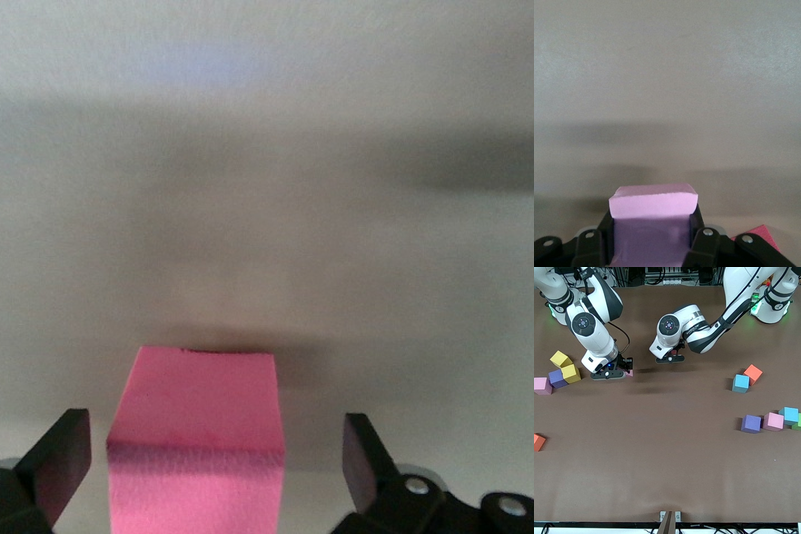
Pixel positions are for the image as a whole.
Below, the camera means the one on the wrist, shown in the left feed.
- the bright pink block at (197, 389) lateral position vs fingertips (millimetres; use signs: + is right): -8
- TCP vertical move in camera frame for the bright pink block at (197, 389): up
